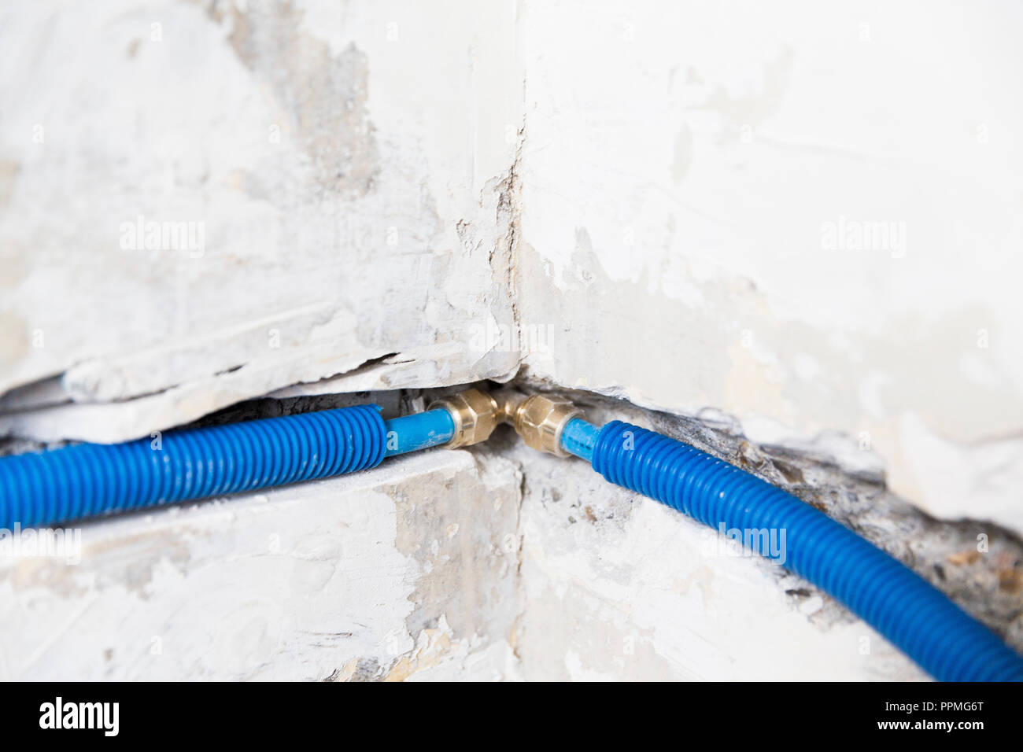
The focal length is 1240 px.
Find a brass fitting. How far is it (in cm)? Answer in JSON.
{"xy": [542, 421], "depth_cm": 53.1}
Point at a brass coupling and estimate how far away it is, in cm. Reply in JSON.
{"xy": [511, 411], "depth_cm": 54.7}
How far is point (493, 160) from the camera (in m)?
0.500
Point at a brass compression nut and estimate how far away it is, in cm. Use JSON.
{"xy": [470, 415], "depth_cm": 52.6}
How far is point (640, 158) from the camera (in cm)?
46.9
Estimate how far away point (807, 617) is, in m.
0.456
